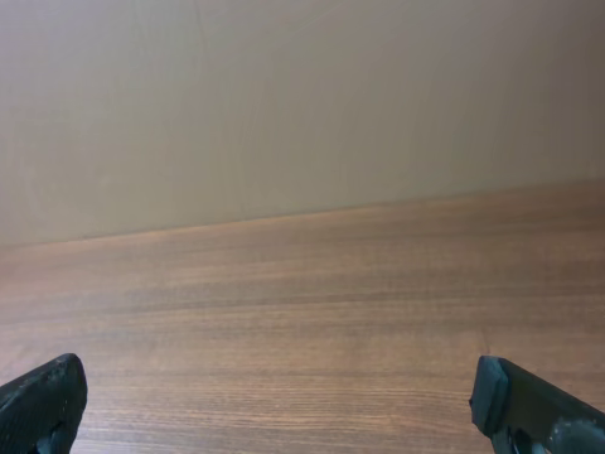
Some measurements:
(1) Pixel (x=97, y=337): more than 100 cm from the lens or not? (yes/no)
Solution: No
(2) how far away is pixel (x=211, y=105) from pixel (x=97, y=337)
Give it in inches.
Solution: Roughly 13.7 in
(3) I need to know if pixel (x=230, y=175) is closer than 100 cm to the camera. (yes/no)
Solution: Yes
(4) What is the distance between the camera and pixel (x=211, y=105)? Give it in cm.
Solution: Roughly 59.4 cm
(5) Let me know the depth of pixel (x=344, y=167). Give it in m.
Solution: Roughly 0.609 m
